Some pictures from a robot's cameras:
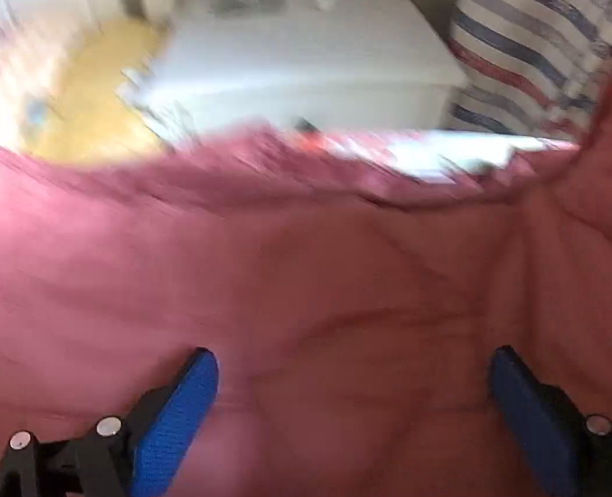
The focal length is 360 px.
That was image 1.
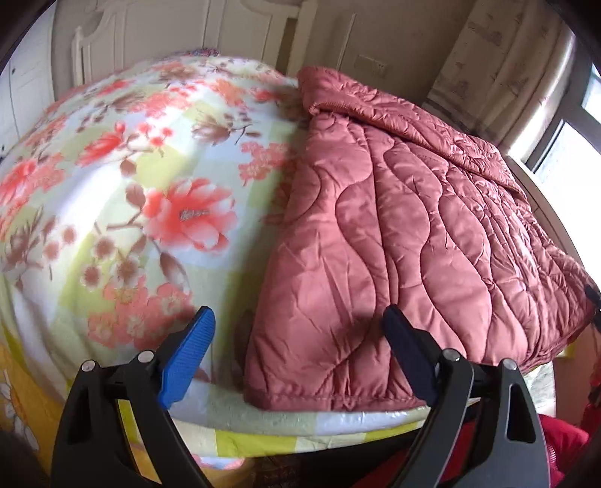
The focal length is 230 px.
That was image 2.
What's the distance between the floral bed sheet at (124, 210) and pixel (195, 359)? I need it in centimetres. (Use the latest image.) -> Estimated: 13.4 centimetres.
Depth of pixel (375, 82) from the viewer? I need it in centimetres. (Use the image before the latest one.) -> 51.5 centimetres.
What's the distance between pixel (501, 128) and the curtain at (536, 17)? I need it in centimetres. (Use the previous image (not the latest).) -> Straight line: 26.6 centimetres.
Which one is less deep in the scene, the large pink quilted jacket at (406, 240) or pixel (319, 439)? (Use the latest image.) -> The nearer one is pixel (319, 439).
